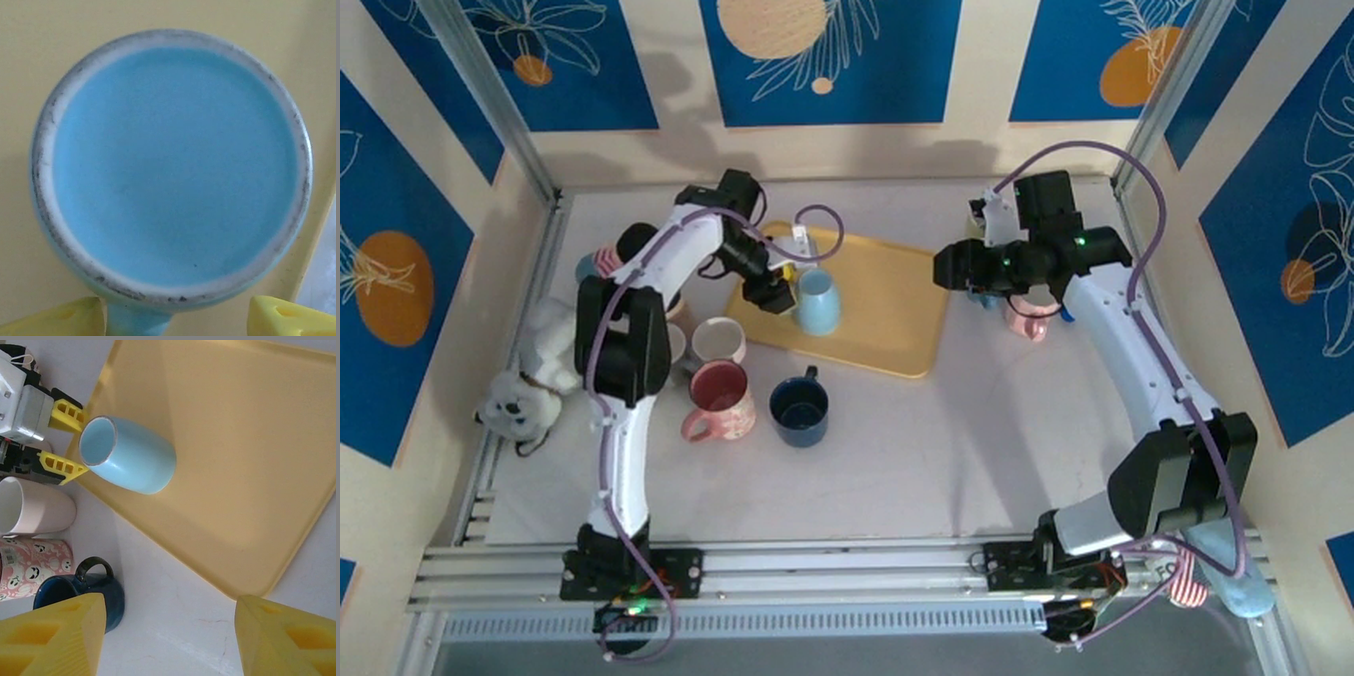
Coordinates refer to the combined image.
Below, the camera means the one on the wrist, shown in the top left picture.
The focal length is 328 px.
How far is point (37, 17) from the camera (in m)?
0.171
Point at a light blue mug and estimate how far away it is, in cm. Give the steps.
Position in the image: (170, 159)
Endpoints: (65, 261), (274, 77)
Size in pixels = sqrt((274 - 65)^2 + (261 - 77)^2) = 278 px
Actual size: about 5.8 cm
Distance = focal length * actual size / size in pixels = 328 * 5.8 / 278 = 6.8 cm
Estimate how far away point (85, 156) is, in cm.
6.7
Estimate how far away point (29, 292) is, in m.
0.158
